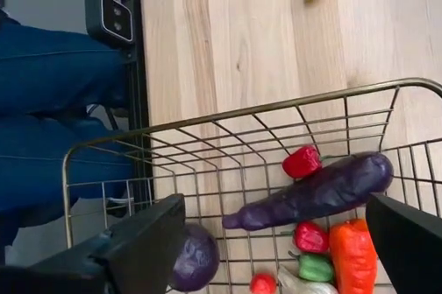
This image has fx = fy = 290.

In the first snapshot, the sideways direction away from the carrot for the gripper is left.
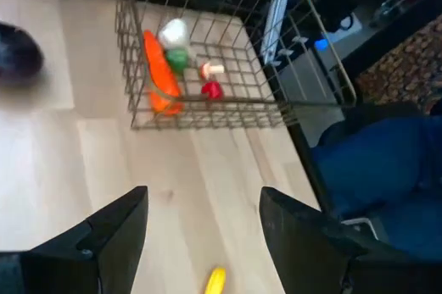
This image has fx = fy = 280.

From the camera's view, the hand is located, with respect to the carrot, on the right.
